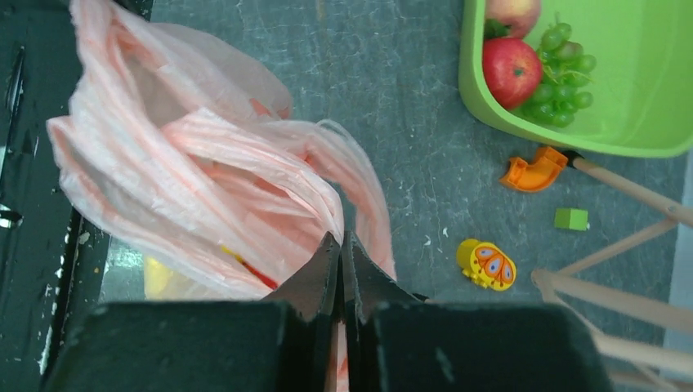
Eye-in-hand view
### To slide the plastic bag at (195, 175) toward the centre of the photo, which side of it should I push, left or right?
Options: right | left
left

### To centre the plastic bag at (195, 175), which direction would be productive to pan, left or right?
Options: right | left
left

